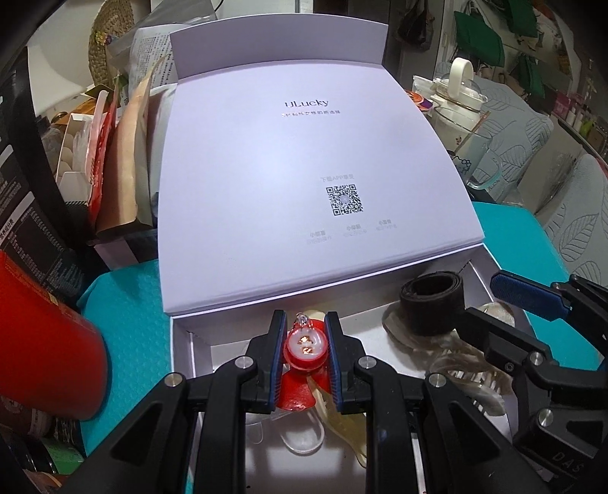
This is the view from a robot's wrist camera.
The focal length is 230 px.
distance the surface at x=382, y=343 to the surface at x=282, y=227: 0.11 m
the surface at x=434, y=210 camera distance: 0.14 m
depth to the surface at x=179, y=278: 0.11 m
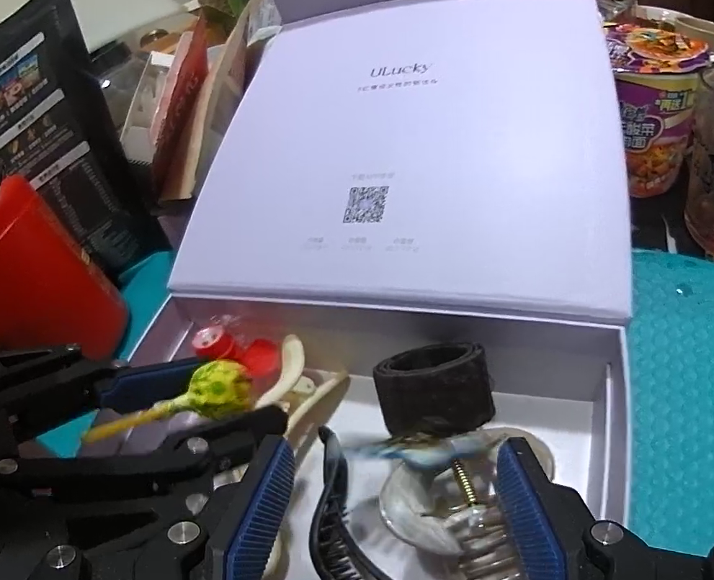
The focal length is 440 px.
distance the surface at x=625, y=557 to the surface at x=381, y=255: 0.14 m
the surface at x=381, y=255 camera distance: 0.18 m
depth to the surface at x=212, y=55: 0.33 m
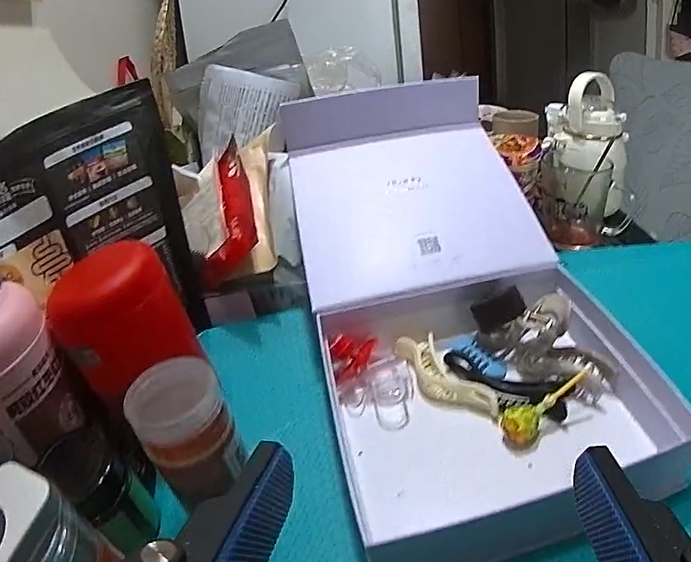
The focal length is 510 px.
distance the surface at x=182, y=417 to the surface at x=32, y=496: 0.09 m
the surface at x=598, y=45 camera distance: 2.13 m
depth to the surface at x=369, y=462: 0.35 m
